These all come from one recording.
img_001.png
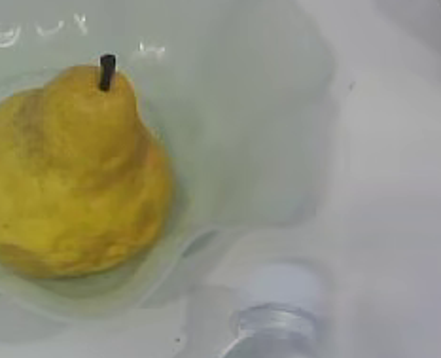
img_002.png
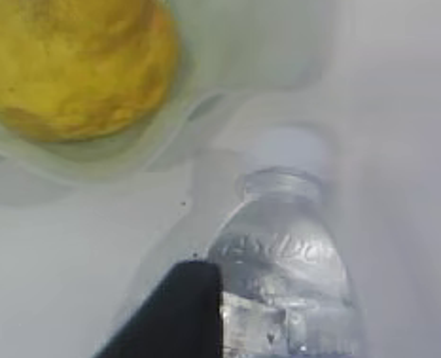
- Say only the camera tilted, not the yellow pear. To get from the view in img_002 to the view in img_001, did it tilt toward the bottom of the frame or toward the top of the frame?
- toward the top of the frame
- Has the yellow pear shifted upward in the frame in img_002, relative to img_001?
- yes
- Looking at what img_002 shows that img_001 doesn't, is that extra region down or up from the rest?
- down
